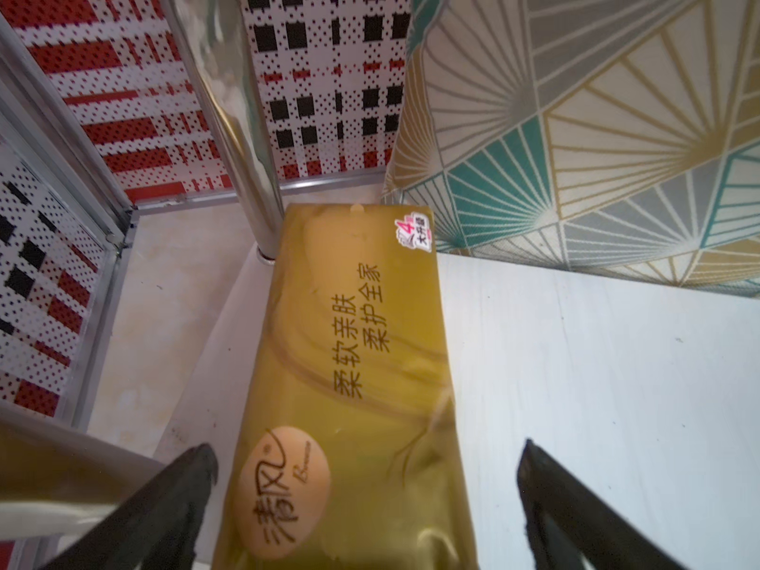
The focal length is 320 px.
Query: Would moving the gripper 8 cm in its pointing direction leave it still before the chrome leg seen at <240, 147>?
Result: Yes
Query: Would a 5 cm advance of the TCP along its approach vector fall short of the pillow seen at <615, 124>?
Result: Yes
Query: Hey, is the gold pack seen at <354, 369> within 2 cm of your fingertips right now?
Result: No
Query: Lateral offset direction of the chrome leg seen at <240, 147> relative to the TCP: left or right?
Result: left
